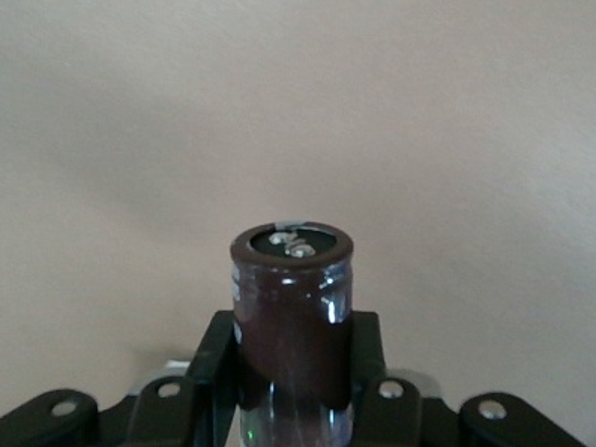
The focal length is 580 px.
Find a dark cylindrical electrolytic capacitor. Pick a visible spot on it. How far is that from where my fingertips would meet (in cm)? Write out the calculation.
Where the fingertips would meet: pixel (294, 365), depth ≈ 16.4 cm
Dark cylindrical electrolytic capacitor: pixel (290, 266), depth ≈ 12.9 cm
Forward = object depth - fingertip depth = 12.9 - 16.4 = -3.5 cm
Right of the fingertips ≈ 0.1 cm
Down from the fingertips ≈ -3.6 cm
Straight-line distance = √(forward² + right² + down²) = √((-3.5)² + 0.1² + (-3.6)²) = 5.0 cm
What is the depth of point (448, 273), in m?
0.280
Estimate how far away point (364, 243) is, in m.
0.278
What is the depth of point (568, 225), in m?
0.277
